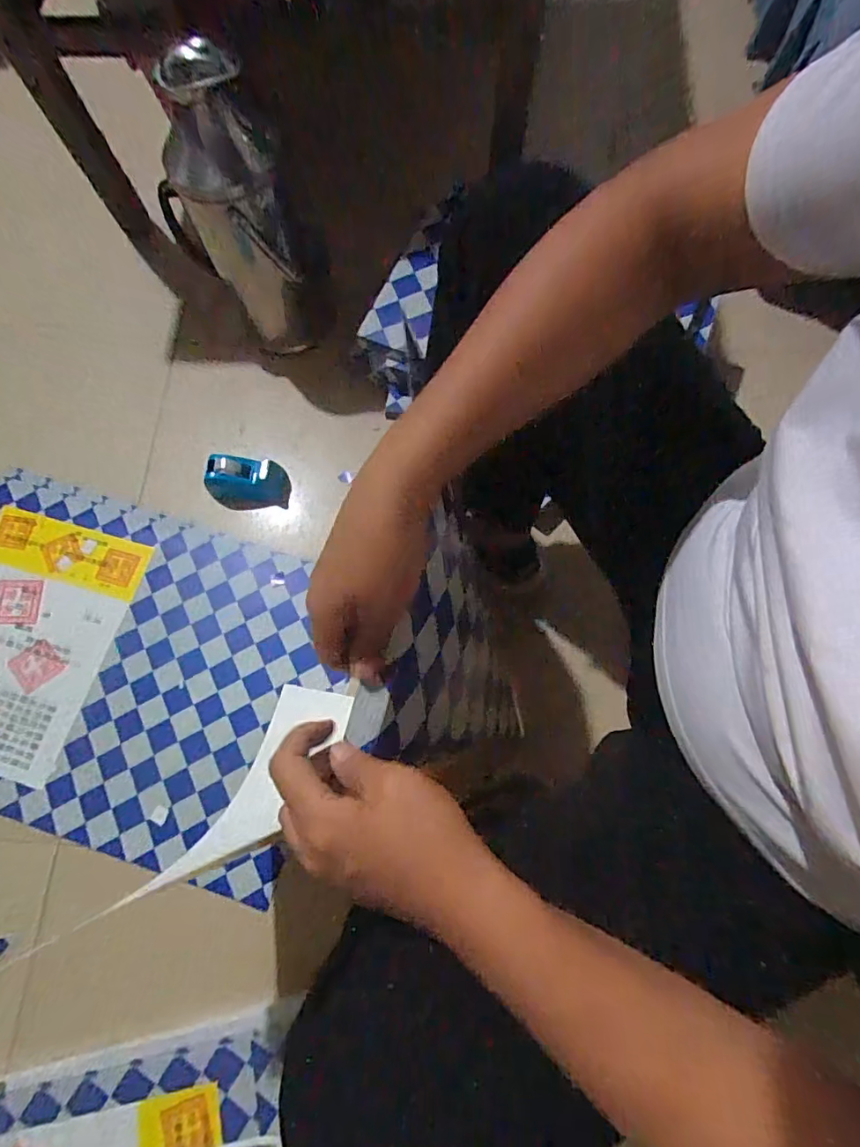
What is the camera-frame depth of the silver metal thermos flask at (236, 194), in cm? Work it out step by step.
Edges: (169, 46), (297, 354)
True size parallel to the image plane ≈ 47.0 cm
Apparent size = sqrt((297 - 169)^2 + (354 - 46)^2) = 334 px
Focal length ≈ 540 px
Distance = focal length * true size / apparent size = 540 * 47.0 / 334 = 76.0 cm
